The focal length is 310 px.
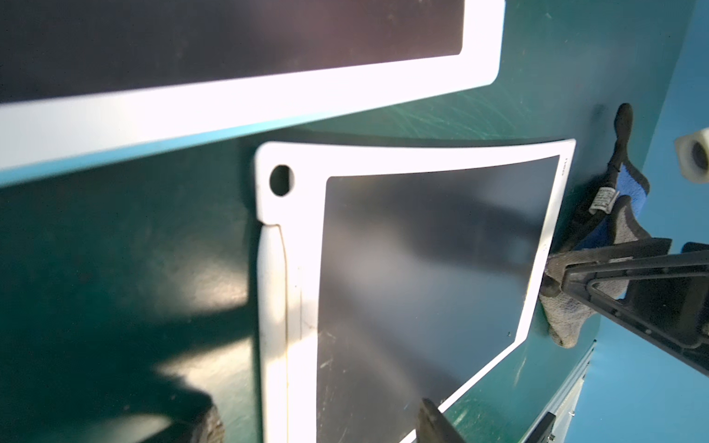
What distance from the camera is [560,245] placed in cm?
28.7

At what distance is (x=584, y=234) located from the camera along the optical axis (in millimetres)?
289

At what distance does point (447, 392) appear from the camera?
0.202m

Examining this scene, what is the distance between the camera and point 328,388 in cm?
11.9

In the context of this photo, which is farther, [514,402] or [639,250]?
[514,402]

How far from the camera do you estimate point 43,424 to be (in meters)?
0.058

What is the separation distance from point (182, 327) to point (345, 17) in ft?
0.285

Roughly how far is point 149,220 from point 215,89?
0.099ft

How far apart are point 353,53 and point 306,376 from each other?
9.8 centimetres

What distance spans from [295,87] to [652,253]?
29.0 cm

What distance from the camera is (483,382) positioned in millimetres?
246

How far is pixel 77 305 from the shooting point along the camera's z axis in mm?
57

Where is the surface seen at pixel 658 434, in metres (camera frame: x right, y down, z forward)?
(0.488, 0.323, 0.564)

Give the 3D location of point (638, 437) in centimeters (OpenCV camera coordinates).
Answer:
(47.5, 34.1, 58.3)

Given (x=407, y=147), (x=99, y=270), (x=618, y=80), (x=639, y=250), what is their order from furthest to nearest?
(x=618, y=80) > (x=639, y=250) > (x=407, y=147) > (x=99, y=270)

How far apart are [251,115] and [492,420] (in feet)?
1.055

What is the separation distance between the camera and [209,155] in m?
0.069

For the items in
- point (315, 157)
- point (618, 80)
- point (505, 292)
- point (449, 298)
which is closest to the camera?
point (315, 157)

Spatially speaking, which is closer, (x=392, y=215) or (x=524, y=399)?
(x=392, y=215)

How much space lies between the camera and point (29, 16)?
0.143ft

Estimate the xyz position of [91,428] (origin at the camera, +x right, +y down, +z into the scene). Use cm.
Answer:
(-6.1, 4.5, 6.4)

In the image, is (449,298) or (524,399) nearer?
(449,298)

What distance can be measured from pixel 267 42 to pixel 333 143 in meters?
0.031
